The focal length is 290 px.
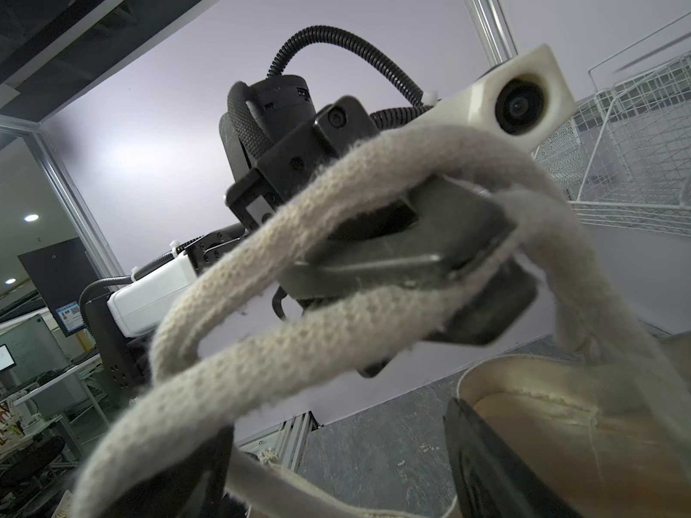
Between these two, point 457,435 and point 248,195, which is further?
point 248,195

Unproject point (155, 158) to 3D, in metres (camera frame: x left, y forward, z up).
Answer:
(0.446, 0.663, 0.222)

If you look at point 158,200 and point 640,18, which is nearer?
point 640,18

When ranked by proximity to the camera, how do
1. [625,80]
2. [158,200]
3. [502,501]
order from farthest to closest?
[158,200], [625,80], [502,501]

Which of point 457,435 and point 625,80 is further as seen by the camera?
point 625,80

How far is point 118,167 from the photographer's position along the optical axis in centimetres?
67.6

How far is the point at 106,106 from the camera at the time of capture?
65.4 cm

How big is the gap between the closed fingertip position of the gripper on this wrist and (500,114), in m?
0.131

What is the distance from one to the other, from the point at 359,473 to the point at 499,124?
0.600 m

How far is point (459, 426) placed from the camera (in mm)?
86

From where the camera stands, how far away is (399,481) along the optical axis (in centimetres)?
49.7

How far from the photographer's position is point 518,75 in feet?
0.393

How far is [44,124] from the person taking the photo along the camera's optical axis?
2.232 ft

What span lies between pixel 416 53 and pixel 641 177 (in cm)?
44.1

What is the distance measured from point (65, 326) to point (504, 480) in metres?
1.035

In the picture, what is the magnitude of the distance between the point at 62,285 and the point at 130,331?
24.91 inches

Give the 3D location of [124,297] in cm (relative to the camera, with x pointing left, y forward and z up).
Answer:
(25.7, 33.1, -4.2)

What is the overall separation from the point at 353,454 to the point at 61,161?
93.5 centimetres

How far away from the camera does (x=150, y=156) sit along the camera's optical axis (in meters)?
0.664

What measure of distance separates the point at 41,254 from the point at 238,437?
0.684m

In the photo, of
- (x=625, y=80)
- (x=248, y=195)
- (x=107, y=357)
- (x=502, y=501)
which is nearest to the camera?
(x=502, y=501)

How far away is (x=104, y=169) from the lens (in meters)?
0.682

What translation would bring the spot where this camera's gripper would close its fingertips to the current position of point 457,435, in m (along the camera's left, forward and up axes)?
(-0.037, -0.008, -0.001)

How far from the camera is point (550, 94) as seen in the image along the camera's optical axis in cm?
12.1

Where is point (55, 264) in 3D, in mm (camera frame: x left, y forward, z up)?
(751, 731, -13)

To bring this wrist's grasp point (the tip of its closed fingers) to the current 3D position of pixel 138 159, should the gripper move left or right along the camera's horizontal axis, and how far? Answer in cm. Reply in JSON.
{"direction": "left", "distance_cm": 48.5}

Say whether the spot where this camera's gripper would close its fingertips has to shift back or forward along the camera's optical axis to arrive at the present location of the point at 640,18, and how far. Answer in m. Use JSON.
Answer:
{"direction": "forward", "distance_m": 0.258}
